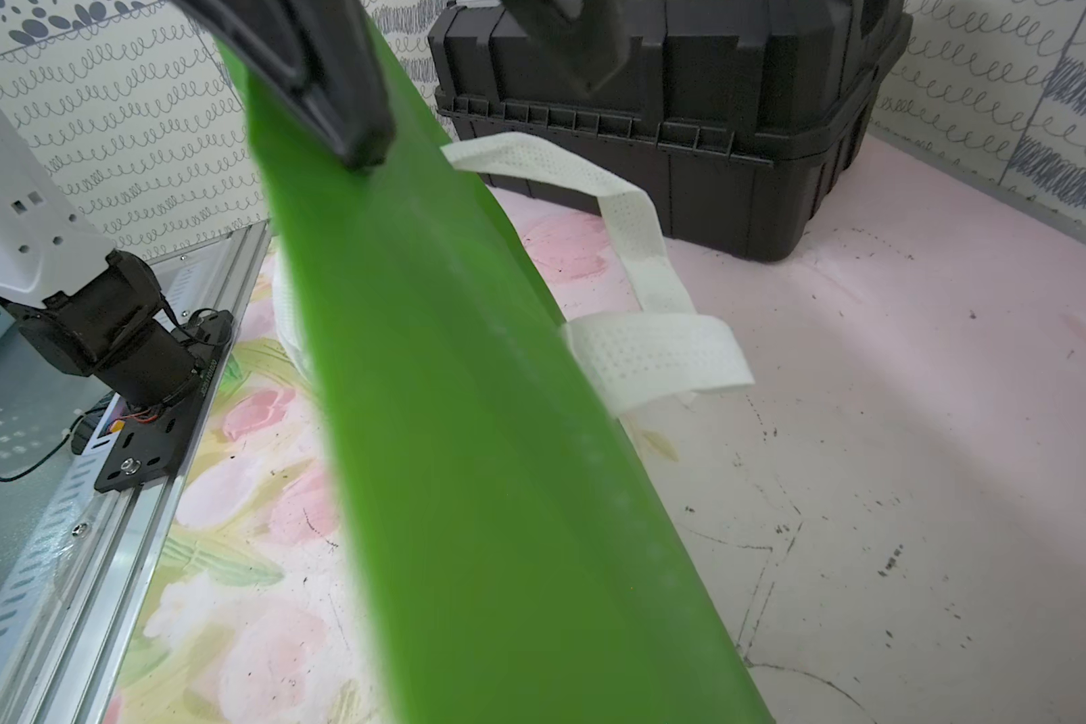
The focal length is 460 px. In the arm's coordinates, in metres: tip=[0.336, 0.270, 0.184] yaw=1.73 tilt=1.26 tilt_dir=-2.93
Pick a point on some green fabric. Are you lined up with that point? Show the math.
Green fabric: pixel (550, 628)
Spot straight below the gripper: (598, 722)
Offset right in the picture: about 0.007 m, ignoring height (the point only appears left of the landing spot because of the viewpoint)
Offset up in the picture: about -0.013 m, ignoring height (the point only appears above the landing spot because of the viewpoint)
Picture right, in the arm's axes = (cos(yaw), sin(yaw)) = (cos(1.73), sin(1.73)) = (-0.159, 0.987)
Picture up, in the arm's axes = (-sin(yaw), cos(yaw)) = (-0.987, -0.159)
Move = offset right * picture right + offset up * picture up = 0.007 * (-0.159, 0.987) + (-0.013) * (-0.987, -0.159) = (0.012, 0.009) m
Goal = tip + move = (0.336, 0.270) + (0.012, 0.009) = (0.348, 0.279) m
Length of the move = sqrt(0.012^2 + 0.009^2) = 0.015 m
Lined up (within 0.02 m)? 0.015 < 0.02, so yes
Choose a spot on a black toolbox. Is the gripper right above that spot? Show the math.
Black toolbox: pixel (725, 121)
Spot straight below the gripper: (598, 722)
Offset right in the picture: about 0.126 m
Offset up in the picture: about 0.294 m
Picture right, in the arm's axes = (cos(yaw), sin(yaw)) = (cos(1.73), sin(1.73)) = (-0.159, 0.987)
Picture up, in the arm's axes = (-sin(yaw), cos(yaw)) = (-0.987, -0.159)
Move = offset right * picture right + offset up * picture up = 0.126 * (-0.159, 0.987) + 0.294 * (-0.987, -0.159) = (-0.310, 0.078) m
Goal = tip + move = (0.336, 0.270) + (-0.310, 0.078) = (0.026, 0.348) m
Length of the move = sqrt((-0.310)^2 + 0.078^2) = 0.320 m
Lined up (within 0.02 m)? 0.320 >= 0.02, so no
